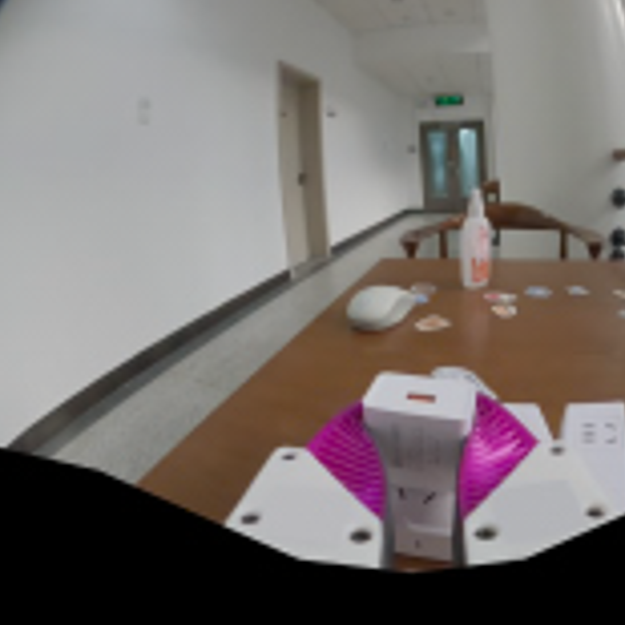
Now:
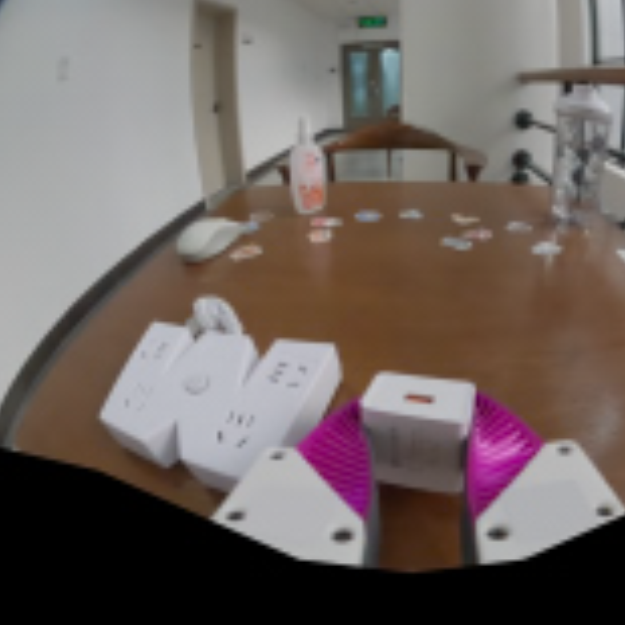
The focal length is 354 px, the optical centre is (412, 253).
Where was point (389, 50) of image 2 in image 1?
[465, 130]
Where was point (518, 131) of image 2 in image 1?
[615, 208]
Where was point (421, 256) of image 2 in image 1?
[609, 327]
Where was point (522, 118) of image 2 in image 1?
[618, 196]
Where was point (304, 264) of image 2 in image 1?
[505, 337]
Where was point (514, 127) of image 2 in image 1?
[611, 204]
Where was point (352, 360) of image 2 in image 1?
hidden
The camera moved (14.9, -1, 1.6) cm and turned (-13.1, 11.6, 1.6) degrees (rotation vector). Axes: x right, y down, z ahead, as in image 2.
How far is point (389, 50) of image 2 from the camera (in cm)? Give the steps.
Match in image 1: (465, 130)
Lens distortion: too large to triangulate
Estimated depth ≈ 648.1 cm
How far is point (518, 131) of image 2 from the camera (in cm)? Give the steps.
Match in image 1: (615, 208)
Lens distortion: too large to triangulate
Estimated depth ≈ 148.2 cm
